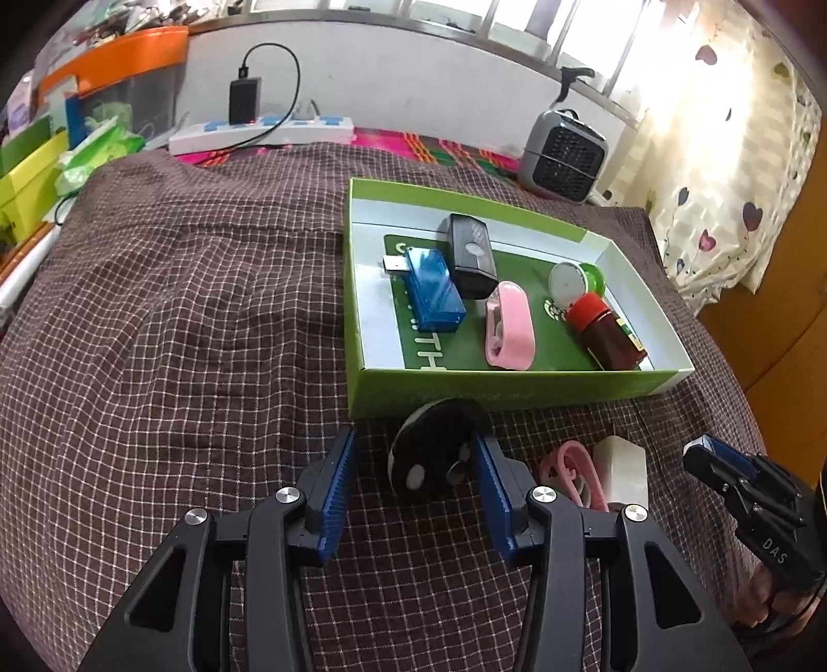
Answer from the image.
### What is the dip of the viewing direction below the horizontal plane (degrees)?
49

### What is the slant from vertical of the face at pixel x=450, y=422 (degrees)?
46

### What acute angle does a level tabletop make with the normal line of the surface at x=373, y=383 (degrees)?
0

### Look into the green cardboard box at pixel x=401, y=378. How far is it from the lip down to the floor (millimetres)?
36

